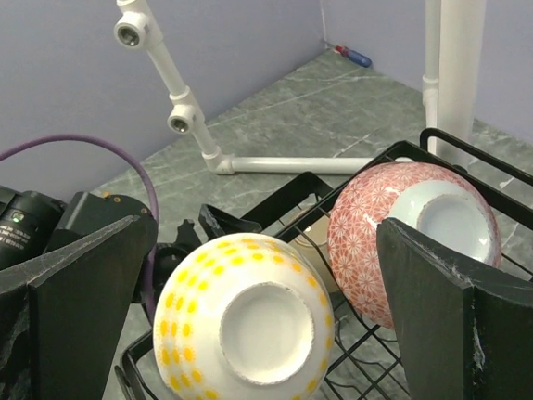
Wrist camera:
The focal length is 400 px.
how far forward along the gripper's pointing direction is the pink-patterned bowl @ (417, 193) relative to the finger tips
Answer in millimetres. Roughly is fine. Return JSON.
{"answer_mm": 62}

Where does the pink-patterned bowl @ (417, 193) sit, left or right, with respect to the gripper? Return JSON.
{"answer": "right"}

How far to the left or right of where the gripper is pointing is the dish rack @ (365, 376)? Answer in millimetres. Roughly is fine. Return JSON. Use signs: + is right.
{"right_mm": 101}

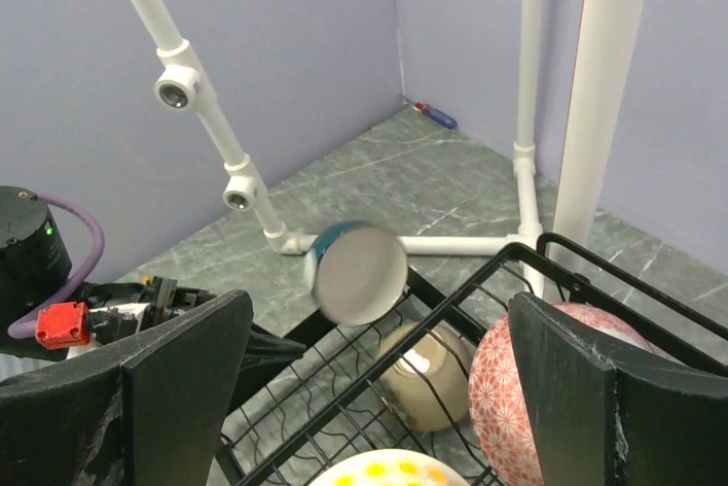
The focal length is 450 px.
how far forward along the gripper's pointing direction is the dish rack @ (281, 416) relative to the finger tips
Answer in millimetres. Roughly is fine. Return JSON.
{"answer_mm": 99}

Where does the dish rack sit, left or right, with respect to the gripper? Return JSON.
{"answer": "left"}

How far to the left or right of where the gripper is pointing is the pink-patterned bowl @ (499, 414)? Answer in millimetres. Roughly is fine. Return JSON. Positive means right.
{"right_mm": 58}

